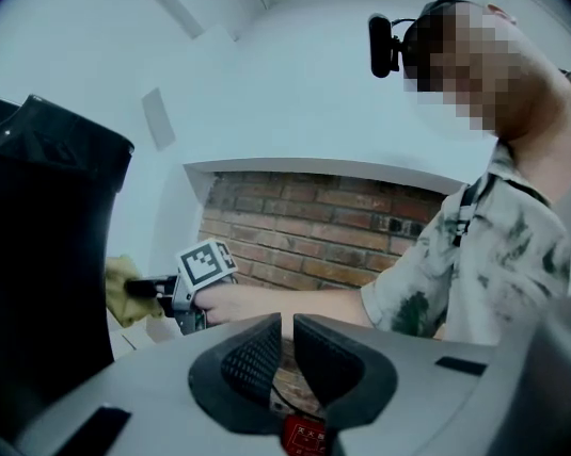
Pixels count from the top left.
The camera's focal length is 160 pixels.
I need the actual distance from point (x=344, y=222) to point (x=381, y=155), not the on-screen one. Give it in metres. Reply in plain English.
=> approx 0.233 meters
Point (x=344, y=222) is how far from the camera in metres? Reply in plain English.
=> Around 0.502 meters.
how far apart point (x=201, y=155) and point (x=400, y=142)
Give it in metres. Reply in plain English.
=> Approximately 0.637 meters.
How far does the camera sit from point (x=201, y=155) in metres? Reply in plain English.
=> I'd say 0.529 meters.
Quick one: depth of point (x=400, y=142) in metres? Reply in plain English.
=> Looks like 0.324 meters.
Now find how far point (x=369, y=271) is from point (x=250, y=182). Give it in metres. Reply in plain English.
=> roughly 0.550 meters
